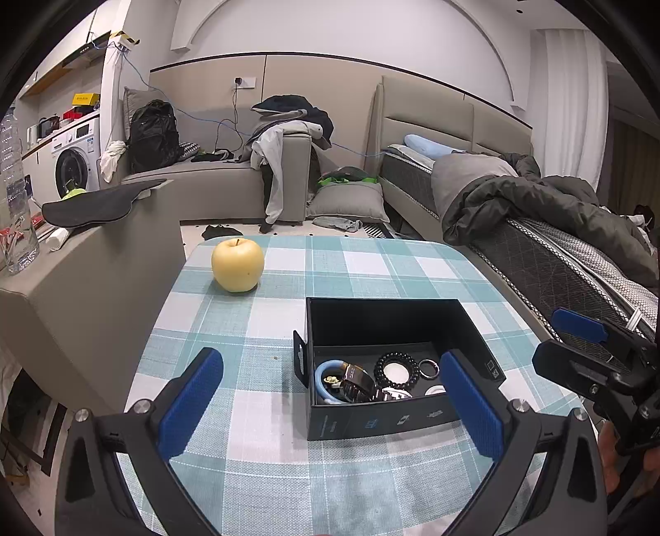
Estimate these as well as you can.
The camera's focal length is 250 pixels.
Next: the spot at (229, 172) or the spot at (536, 286), which is closer to the camera?
Answer: spot at (536, 286)
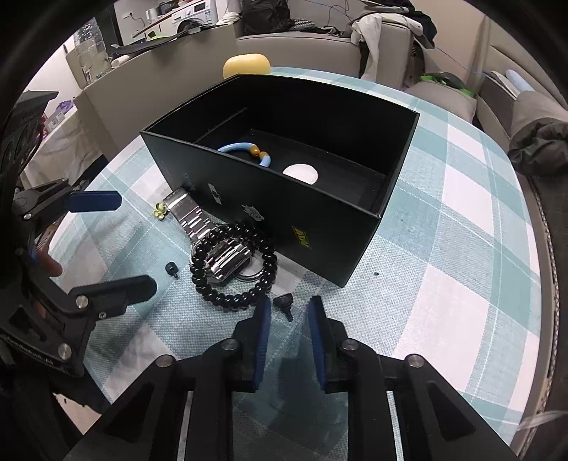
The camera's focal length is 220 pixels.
Next: the spot at (316, 317) or the spot at (204, 81), which is closer to the camera?
Answer: spot at (316, 317)
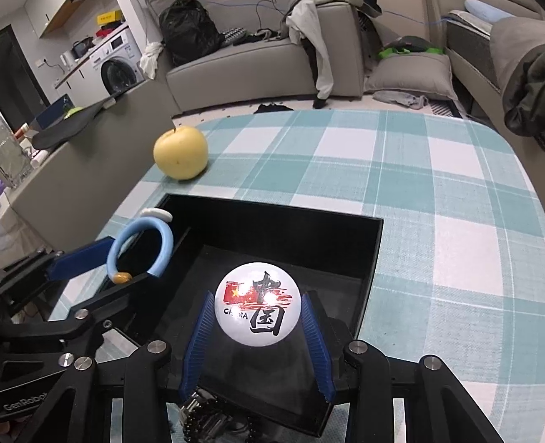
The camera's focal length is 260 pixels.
Next: the spot at (172, 209) or the spot at (249, 192), which is closer to the camera?
Answer: spot at (172, 209)
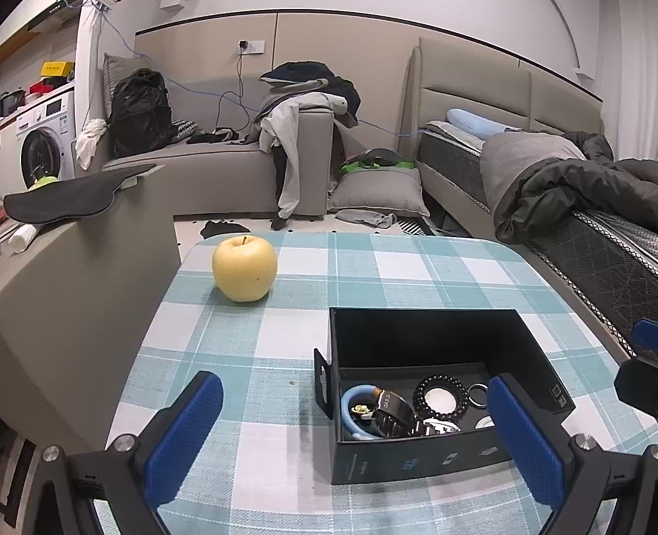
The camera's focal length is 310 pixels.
Next: the spot at (171, 64) or the spot at (152, 499), which is closer to the camera?
Answer: spot at (152, 499)
